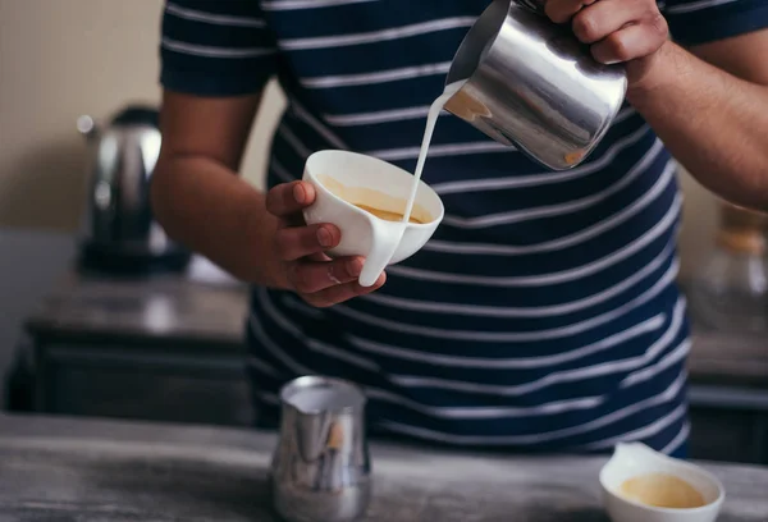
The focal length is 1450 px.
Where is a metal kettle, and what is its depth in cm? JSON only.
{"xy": [124, 196], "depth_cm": 214.4}
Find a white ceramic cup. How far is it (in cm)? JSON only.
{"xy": [361, 221], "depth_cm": 104.2}
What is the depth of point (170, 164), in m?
1.361
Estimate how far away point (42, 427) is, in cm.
133.6
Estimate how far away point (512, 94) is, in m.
1.058
